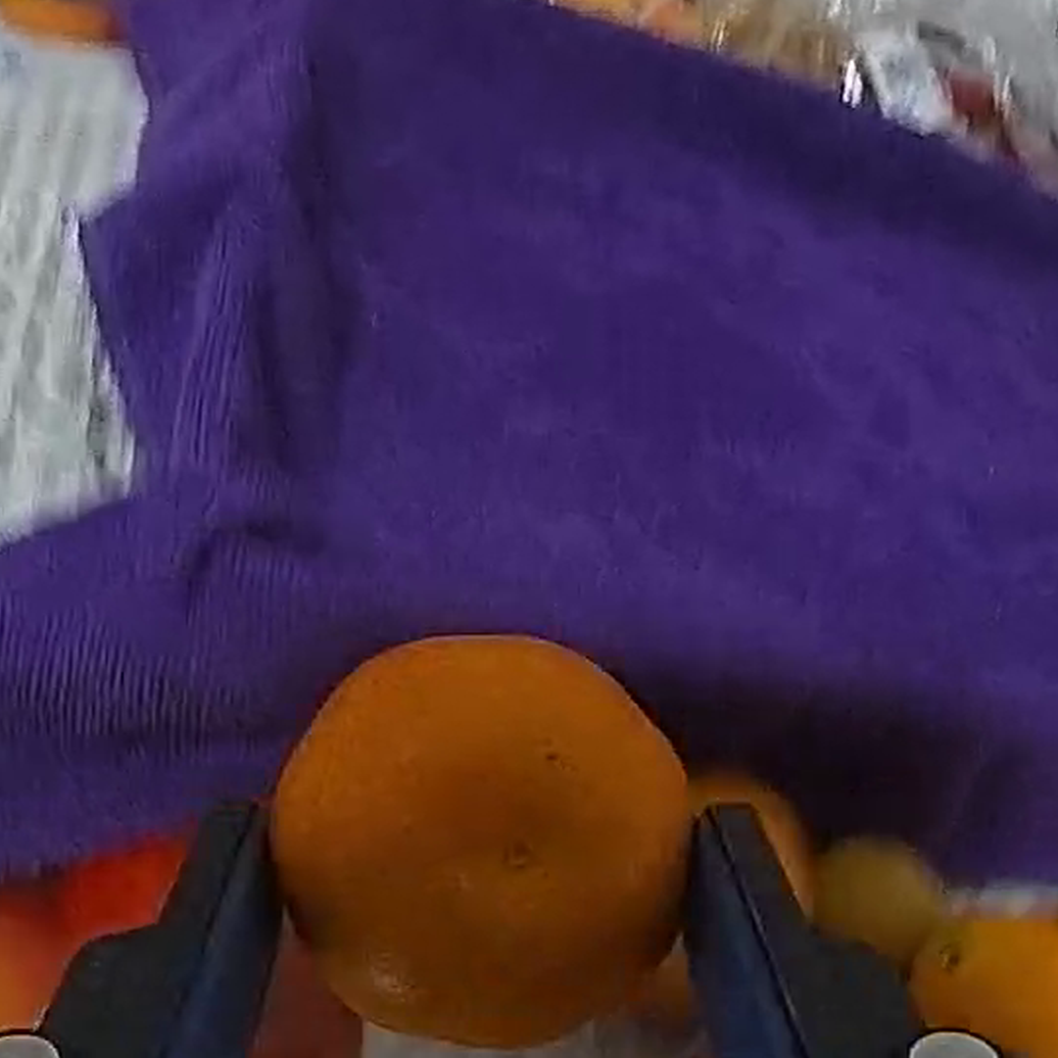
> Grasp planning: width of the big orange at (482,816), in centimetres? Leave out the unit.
4
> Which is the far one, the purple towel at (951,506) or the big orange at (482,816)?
purple towel
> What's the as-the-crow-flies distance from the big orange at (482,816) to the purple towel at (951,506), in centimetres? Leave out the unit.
20
